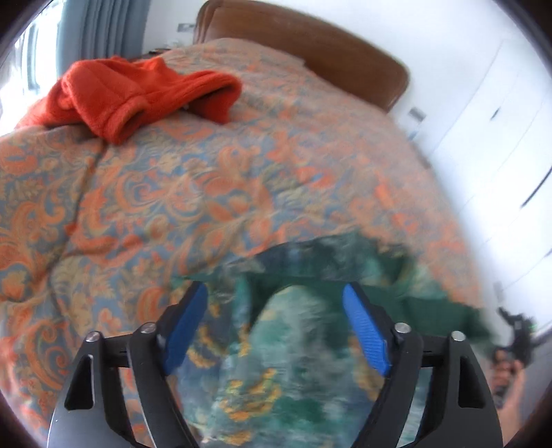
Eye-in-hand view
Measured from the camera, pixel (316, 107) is eighty-three centimetres away.
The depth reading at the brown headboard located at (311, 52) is one hundred eighteen centimetres.
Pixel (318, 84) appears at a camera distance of one hundred thirteen centimetres.
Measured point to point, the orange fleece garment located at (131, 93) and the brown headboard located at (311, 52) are one hundred forty-nine centimetres apart.
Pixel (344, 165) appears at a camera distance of fifty-three centimetres.
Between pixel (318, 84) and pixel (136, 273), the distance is one hundred forty-two centimetres.
